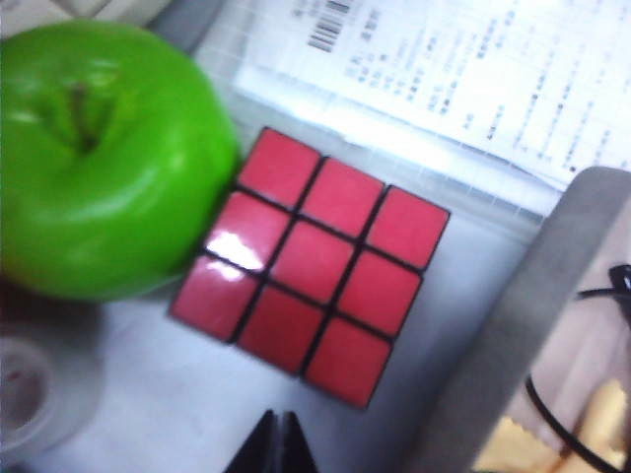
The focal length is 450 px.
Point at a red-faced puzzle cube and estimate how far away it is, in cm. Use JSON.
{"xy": [318, 250], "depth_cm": 11.7}
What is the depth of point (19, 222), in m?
0.106
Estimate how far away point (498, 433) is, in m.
0.163
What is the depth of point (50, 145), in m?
0.112
